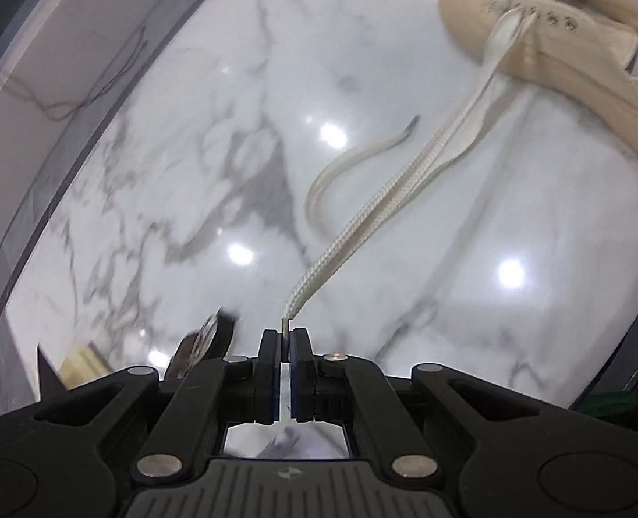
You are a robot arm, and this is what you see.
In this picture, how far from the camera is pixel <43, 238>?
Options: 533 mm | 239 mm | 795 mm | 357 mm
533 mm
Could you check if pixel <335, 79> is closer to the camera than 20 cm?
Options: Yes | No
No
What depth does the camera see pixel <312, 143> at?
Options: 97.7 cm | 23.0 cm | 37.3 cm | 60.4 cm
37.3 cm
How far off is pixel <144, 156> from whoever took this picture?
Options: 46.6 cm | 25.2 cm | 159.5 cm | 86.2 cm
46.6 cm
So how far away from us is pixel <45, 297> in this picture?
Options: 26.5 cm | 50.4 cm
50.4 cm
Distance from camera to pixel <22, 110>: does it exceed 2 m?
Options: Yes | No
No
